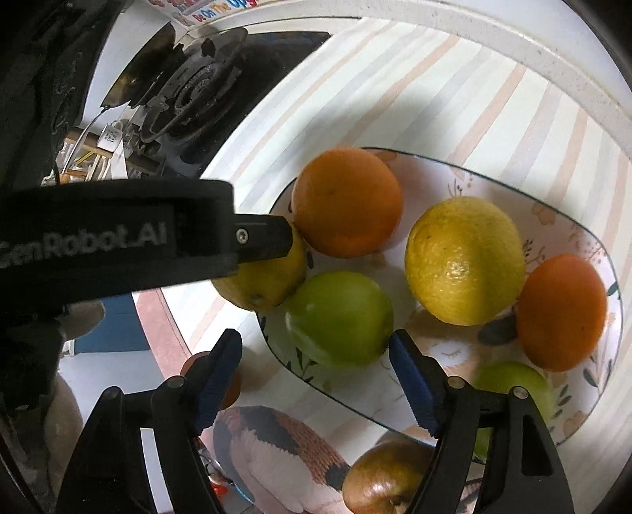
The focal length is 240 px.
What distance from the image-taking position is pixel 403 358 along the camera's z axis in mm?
93

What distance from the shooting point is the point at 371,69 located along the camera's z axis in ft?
0.60

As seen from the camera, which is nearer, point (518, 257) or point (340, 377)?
point (518, 257)

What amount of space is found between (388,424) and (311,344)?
7.1 cm

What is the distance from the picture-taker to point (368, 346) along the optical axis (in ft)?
0.36

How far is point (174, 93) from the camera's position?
12.47 inches

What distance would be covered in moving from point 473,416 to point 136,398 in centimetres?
11.6

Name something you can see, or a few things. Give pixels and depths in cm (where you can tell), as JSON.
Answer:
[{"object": "green apple", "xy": [515, 373]}, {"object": "patterned plate", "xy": [553, 213]}, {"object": "lemon", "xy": [466, 260], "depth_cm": 8.2}, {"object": "cat-pattern mat", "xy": [276, 442], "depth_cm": 17.9}, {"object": "brownish apple", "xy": [379, 478]}]

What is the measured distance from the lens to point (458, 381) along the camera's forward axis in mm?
69

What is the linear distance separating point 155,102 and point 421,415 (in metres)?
0.56

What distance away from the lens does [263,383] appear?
19.1cm

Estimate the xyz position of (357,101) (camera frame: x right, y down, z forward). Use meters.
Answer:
(0.039, -0.154, 0.184)

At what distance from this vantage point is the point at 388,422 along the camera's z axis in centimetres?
12.0

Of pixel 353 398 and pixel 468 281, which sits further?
pixel 353 398

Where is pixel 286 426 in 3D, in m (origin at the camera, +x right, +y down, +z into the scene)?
(-0.024, 0.133, 0.176)

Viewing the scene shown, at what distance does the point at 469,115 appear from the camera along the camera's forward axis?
13.9cm

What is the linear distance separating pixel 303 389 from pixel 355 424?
0.05 metres

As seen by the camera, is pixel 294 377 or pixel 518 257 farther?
pixel 294 377
